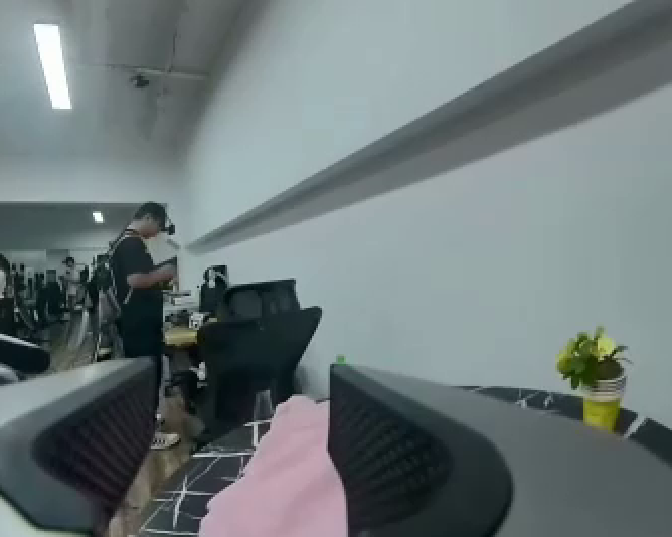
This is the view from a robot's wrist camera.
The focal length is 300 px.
**Question:** For this image, determine the depth of the spot at column 455, row 41. Spell it out.
**Answer:** Seventy-six centimetres

**Question:** Please tell me the depth of the spot at column 371, row 97 as seen from the camera. Spell it out.
**Answer:** One hundred five centimetres

**Question:** Distance of the spot at column 425, row 232 from the lens? Spell it out.
**Answer:** One hundred fifteen centimetres

**Question:** How far is the spot at column 371, row 97 from the spot at column 224, row 226? Spell it out.
**Answer:** One hundred seventy-six centimetres

**Question:** quick q: the spot at column 97, row 139 under 600 centimetres from the cam? (Y/N)
**Answer:** Y

**Question:** How far is the spot at column 224, row 226 from me, looking through this camera? Spell it out.
**Answer:** Two hundred forty-one centimetres

**Question:** For the spot at column 236, row 302 and the spot at column 190, row 129, which is farther from the camera?
**Answer:** The spot at column 190, row 129

**Question:** What is the direct line distance between the spot at column 190, row 129 and the spot at column 425, row 232? Spell it out.
**Answer:** Three hundred seventeen centimetres

